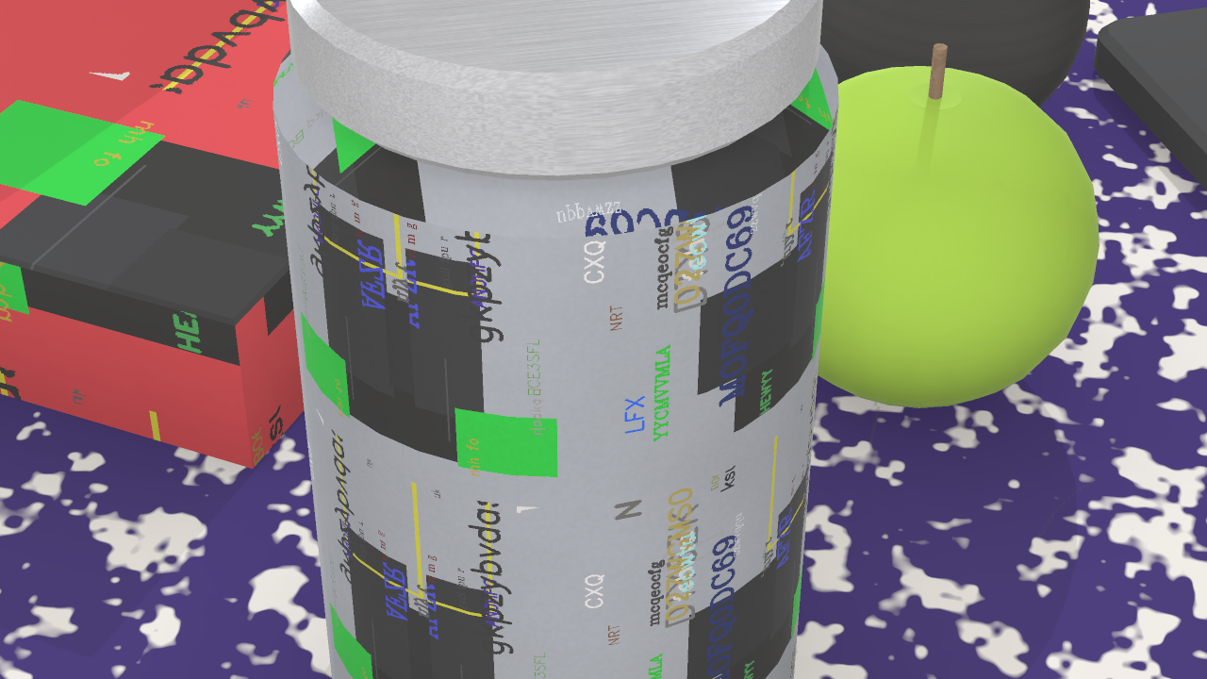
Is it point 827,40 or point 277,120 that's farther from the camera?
point 827,40
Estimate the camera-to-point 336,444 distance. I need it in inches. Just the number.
11.8
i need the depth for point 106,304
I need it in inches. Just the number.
15.4
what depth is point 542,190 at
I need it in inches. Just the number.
10.3
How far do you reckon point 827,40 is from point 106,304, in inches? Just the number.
6.8
